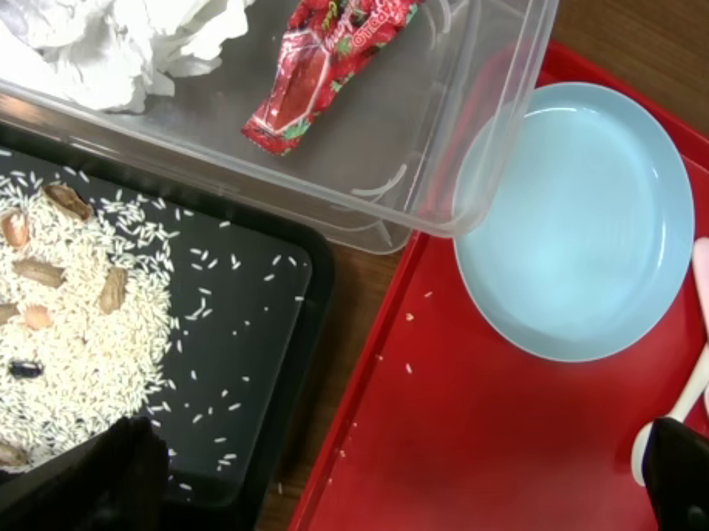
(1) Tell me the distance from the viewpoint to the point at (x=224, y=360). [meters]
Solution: Depth: 0.302 meters.
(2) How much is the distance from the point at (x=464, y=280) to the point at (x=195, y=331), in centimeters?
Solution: ~16.2 centimeters
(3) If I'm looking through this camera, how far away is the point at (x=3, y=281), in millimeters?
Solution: Its depth is about 280 millimeters.
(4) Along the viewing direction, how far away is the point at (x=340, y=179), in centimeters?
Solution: Estimated at 30.8 centimeters.
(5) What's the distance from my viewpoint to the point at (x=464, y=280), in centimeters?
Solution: About 30.9 centimeters from the camera.
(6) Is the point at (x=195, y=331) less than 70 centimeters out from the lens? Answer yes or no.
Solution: Yes.
